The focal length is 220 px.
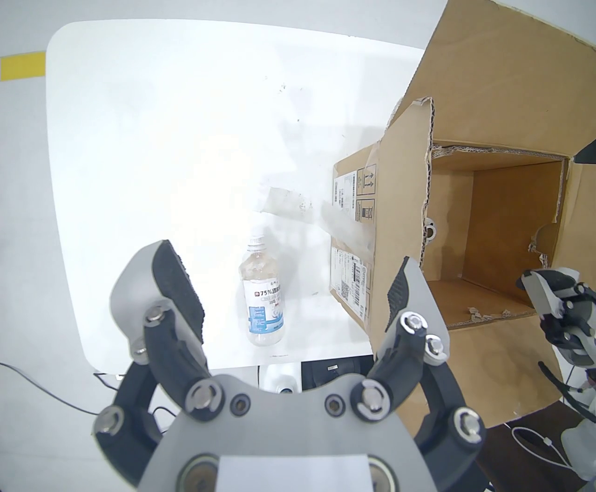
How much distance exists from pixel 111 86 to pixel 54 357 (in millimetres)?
1283

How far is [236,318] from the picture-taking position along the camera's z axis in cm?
41.7

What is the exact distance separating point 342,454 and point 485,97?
0.32 meters

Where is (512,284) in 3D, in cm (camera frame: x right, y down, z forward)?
(38.3, 6.3, 35.9)

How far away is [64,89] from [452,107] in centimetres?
53.0

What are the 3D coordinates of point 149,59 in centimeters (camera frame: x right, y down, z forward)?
(-21.4, -28.7, 31.5)

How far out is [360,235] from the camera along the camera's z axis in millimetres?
258

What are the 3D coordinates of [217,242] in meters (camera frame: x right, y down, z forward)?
(-0.126, -0.010, 0.384)

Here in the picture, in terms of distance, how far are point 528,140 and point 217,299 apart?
504mm

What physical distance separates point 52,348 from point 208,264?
3.863 ft

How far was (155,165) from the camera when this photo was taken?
0.34 m

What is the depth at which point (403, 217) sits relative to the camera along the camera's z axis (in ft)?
0.55

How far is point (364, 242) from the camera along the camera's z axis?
0.801 feet

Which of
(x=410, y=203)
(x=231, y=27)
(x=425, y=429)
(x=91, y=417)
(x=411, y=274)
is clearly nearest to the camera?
(x=425, y=429)

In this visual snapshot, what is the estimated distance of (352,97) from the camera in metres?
0.37

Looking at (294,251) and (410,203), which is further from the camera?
(294,251)

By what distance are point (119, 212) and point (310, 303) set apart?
1.204 ft

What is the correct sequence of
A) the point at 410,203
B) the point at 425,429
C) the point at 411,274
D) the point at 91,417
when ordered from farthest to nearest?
1. the point at 91,417
2. the point at 410,203
3. the point at 411,274
4. the point at 425,429

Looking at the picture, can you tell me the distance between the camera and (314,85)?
1.174ft

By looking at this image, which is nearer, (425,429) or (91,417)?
(425,429)

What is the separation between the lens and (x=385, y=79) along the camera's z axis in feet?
1.22

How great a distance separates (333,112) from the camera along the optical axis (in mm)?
370
